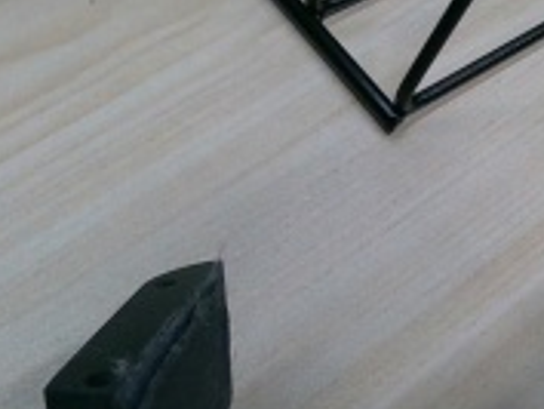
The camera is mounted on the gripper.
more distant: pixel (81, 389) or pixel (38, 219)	Pixel (38, 219).
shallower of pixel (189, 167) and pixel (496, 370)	Pixel (496, 370).
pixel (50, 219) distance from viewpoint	5.5 inches.
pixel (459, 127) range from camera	5.9 inches.
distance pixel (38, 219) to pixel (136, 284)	1.0 inches.
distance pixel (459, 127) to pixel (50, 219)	3.5 inches.
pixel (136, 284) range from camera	5.3 inches.
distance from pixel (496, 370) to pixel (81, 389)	3.3 inches.
